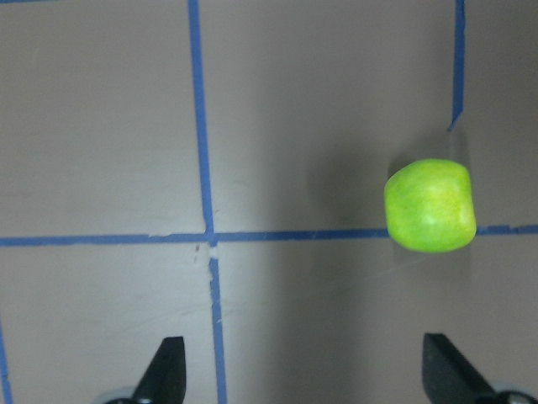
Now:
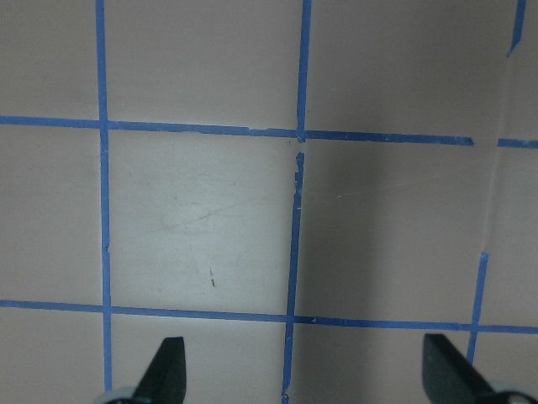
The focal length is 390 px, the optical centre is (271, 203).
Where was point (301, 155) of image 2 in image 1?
[214, 261]
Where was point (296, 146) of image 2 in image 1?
[206, 251]
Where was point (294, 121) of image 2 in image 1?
[201, 224]
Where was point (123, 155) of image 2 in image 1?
[14, 274]
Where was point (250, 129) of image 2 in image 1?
[150, 236]
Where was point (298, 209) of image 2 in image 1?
[219, 321]
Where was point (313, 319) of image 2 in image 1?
out of view
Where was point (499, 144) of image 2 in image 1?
hidden
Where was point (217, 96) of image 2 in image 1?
[110, 202]
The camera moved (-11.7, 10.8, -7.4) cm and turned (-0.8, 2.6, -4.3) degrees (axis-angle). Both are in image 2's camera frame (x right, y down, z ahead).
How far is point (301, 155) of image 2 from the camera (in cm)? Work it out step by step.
In image 1: (214, 261)
Lens distortion: small
With the camera's turn undone = (214, 261) rotated by (0.8, -2.6, 4.3) degrees = (192, 251)
Disparity in x = 192 − 301 = -109 px
Pixels from centre = 192 − 271 = -79 px
Depth = (focal length × move right − pixels from centre × move ahead) / disparity = (390 × (-11.7) − (-79) × (-7.4)) / (-109) = (-4563 − 584.6) / (-109) = -5147.6 / (-109) = 47.2 cm
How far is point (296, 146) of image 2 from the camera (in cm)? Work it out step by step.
In image 1: (206, 251)
Lens distortion: small
With the camera's turn undone = (206, 251) rotated by (0.8, -2.6, 4.3) degrees = (185, 240)
Disparity in x = 185 − 296 = -111 px
Pixels from centre = 185 − 271 = -86 px
Depth = (focal length × move right − pixels from centre × move ahead) / disparity = (390 × (-11.7) − (-86) × (-7.4)) / (-111) = (-4563 − 636.4) / (-111) = -5199.4 / (-111) = 46.8 cm
